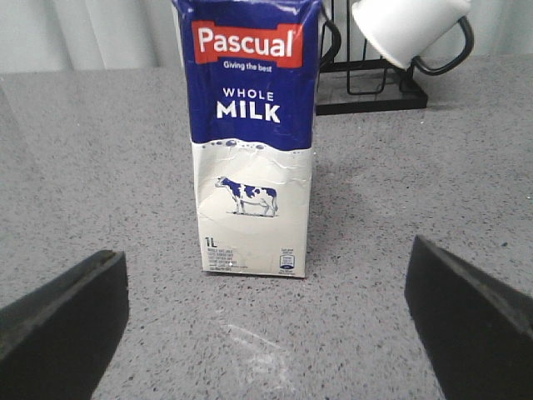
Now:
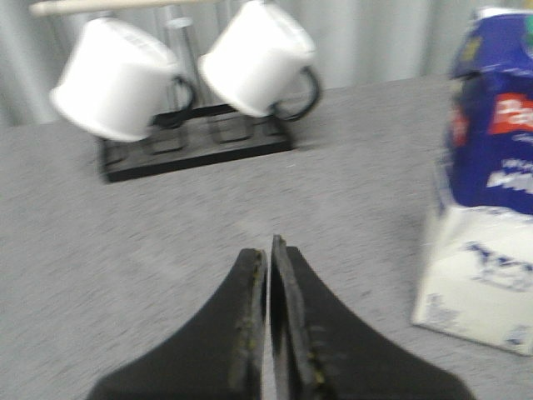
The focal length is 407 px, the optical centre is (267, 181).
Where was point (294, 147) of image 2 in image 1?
[427, 105]
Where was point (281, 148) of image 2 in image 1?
[413, 106]
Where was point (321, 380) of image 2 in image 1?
on the gripper
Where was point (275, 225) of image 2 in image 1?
[405, 173]
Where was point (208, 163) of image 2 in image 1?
[338, 112]
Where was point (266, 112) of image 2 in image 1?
[407, 65]
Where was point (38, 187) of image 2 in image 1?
[186, 117]
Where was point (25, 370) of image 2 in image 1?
[186, 252]
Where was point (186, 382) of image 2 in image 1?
on the gripper
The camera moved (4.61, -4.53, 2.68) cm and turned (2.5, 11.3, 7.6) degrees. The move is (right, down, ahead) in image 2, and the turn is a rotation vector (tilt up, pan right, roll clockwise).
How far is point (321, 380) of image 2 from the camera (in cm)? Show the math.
Match in image 1: it moves with the camera, so can't triangulate
Depth ≈ 6.0 cm
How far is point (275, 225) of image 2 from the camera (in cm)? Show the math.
Match in image 1: (405, 173)
Lens distortion: small
With the camera's turn undone = (405, 173) rotated by (-2.5, -11.3, -7.6) degrees = (319, 179)
Parallax in y = 179 − 225 = -46 px
Pixels from centre = 179 − 181 = -2 px
Depth = (focal length × move down − pixels from centre × move ahead) ÷ parallax = (407 × (-4.53) − (-2) × 2.68) ÷ (-46) = (-1843.71 − (-5.36)) ÷ (-46) = -1838.35 ÷ (-46) = 40.0 cm
